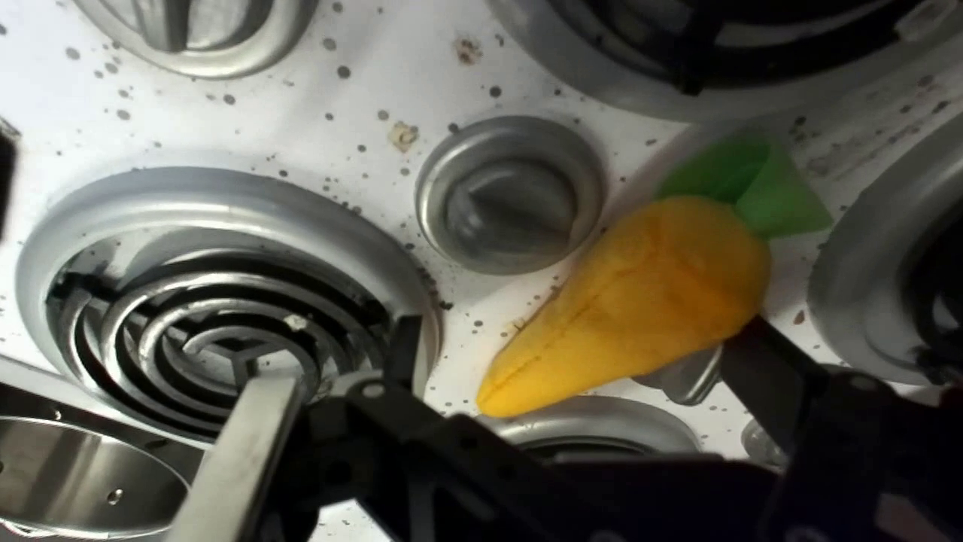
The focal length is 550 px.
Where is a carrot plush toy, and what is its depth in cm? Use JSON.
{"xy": [640, 300], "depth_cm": 14.0}
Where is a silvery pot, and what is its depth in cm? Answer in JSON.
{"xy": [82, 482], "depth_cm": 31.8}
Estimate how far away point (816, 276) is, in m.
0.182
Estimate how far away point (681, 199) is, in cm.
13.6
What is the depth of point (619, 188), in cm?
15.8
